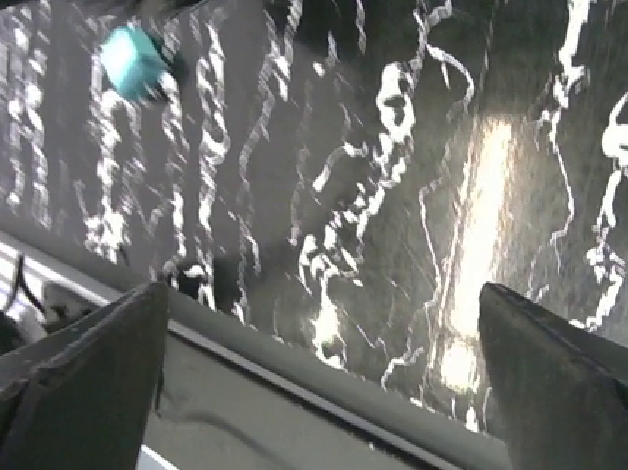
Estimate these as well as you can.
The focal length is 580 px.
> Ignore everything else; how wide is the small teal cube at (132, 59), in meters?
0.047 m
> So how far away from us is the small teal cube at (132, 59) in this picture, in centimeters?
44.9 cm
